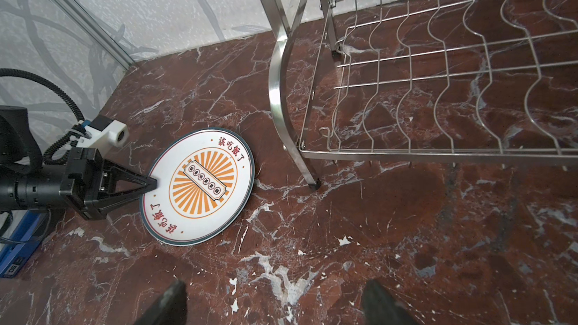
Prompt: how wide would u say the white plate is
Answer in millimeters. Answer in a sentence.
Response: I'd put it at 188 mm.

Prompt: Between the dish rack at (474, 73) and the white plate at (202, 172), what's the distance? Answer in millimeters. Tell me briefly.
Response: About 392 mm.

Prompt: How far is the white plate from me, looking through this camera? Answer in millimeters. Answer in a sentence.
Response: It's about 381 mm away.

